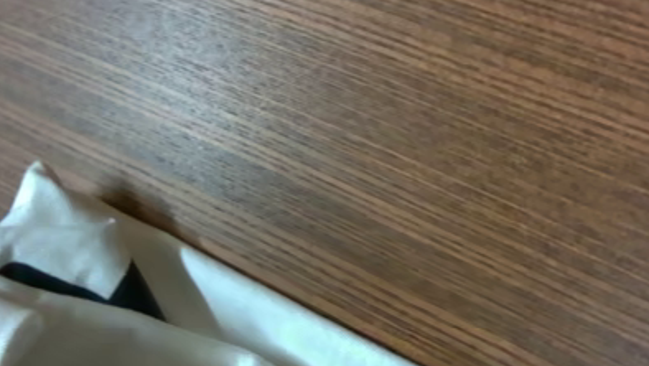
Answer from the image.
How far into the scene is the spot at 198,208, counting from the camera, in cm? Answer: About 16.0 cm
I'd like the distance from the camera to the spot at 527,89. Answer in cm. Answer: About 13.5 cm
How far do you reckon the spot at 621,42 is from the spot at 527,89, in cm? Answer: About 2.3 cm
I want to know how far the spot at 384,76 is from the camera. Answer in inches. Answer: About 5.7 in
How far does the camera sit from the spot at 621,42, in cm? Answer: About 12.9 cm
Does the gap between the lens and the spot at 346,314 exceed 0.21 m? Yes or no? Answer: No
